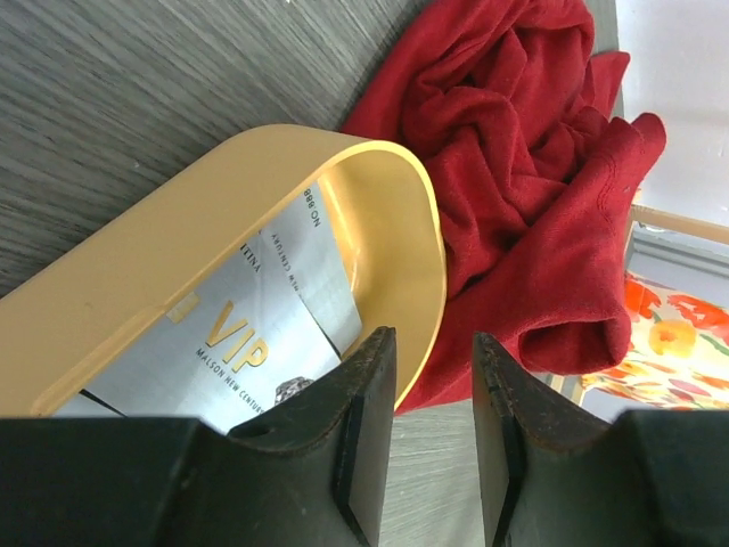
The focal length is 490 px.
In a left-right mirrored copy of this photo, which side shows the tan tray near (x=46, y=339), left or right? Answer: right
If you swept your gaze across the photo from one side edge to the other, which edge, right or left, should you start from to reach the tan tray near (x=46, y=339) as early as possible? Answer: left
Sharing only one half of the picture, left or right, which half would mostly leave out the red cloth near (x=491, y=94)? Answer: left
